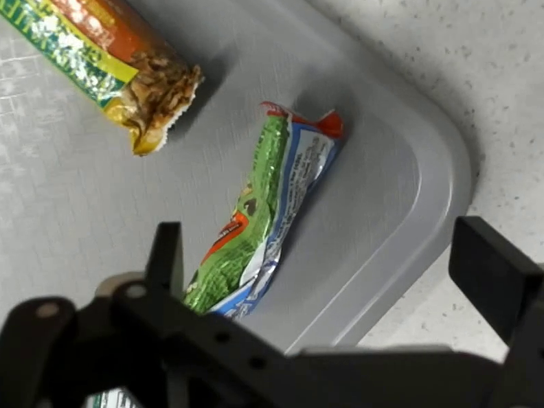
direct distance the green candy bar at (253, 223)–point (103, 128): 89 millimetres.
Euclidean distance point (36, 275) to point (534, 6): 289 millimetres.
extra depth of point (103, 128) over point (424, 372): 151 millimetres.
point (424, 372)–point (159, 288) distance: 56 millimetres.
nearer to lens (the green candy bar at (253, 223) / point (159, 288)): Point (159, 288).
